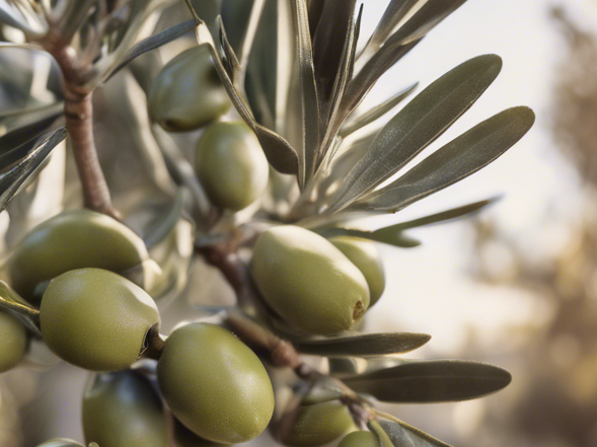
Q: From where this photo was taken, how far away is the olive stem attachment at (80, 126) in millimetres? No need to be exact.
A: 228 millimetres
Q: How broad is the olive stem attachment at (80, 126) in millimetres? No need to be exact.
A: 5 millimetres
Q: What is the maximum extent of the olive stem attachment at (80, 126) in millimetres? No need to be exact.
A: 33 millimetres
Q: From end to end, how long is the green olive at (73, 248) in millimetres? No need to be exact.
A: 22 millimetres
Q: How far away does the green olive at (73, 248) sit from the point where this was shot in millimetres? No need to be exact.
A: 221 millimetres
